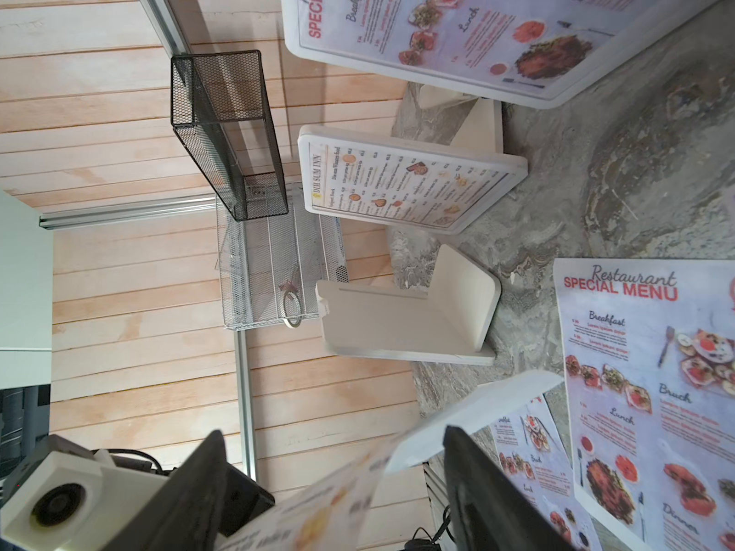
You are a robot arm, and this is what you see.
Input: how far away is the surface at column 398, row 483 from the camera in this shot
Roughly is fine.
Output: 81 cm
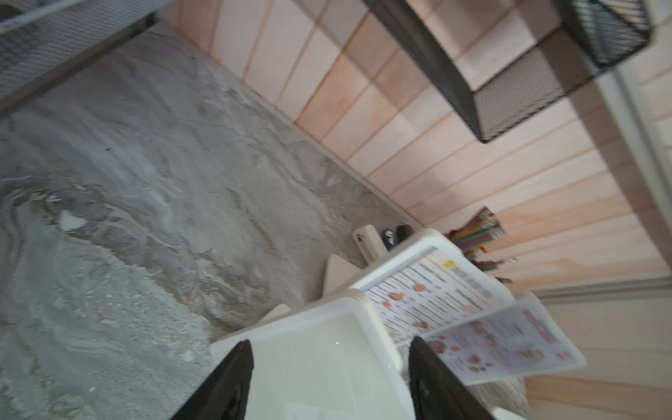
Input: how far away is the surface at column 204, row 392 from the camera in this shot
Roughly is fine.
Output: 7 cm
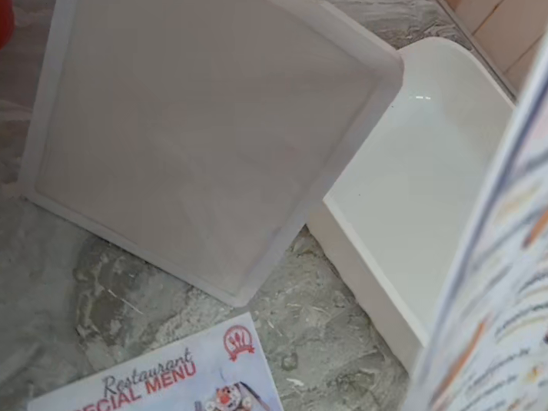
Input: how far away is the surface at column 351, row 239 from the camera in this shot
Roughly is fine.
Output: 36 cm
